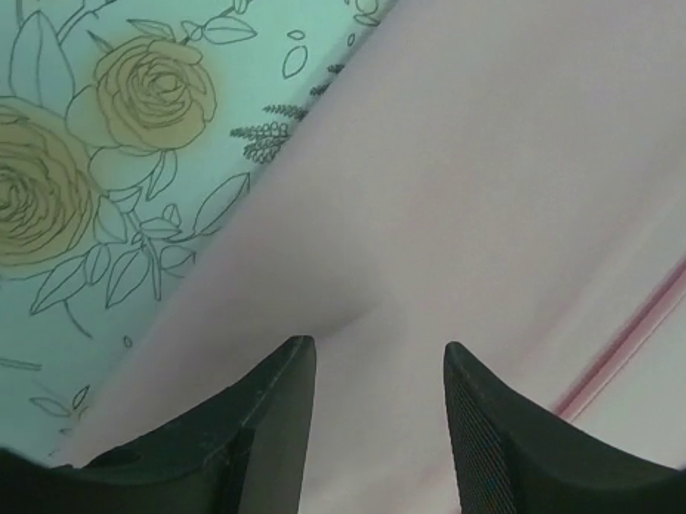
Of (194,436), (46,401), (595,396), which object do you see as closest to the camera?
(194,436)

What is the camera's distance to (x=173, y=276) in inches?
6.09

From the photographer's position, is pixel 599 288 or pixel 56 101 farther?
pixel 599 288

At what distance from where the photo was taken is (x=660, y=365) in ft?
0.712

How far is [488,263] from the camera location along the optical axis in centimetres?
18.0

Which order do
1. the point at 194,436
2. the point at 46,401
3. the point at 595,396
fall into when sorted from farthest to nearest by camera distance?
the point at 595,396 > the point at 46,401 > the point at 194,436

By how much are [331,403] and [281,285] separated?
0.043m

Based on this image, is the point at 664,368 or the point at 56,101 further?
the point at 664,368

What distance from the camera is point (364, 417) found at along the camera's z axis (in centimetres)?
18.5

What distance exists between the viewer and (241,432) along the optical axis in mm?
85

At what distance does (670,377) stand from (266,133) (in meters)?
0.184

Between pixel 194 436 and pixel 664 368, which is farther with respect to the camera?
pixel 664 368

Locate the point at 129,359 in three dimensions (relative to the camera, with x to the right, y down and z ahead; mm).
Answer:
(-57, 28, 158)

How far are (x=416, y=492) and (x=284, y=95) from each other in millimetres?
141

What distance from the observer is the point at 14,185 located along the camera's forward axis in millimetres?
138

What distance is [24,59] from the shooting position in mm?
131

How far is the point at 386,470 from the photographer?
19.4 centimetres

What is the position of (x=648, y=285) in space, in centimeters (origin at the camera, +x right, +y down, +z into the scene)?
(11.0, 1.0, 20.2)

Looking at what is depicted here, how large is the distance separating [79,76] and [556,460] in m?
0.126

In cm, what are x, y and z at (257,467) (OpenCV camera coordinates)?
(-1.2, 3.1, 8.4)

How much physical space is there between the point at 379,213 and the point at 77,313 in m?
0.083

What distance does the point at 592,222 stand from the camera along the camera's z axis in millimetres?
186
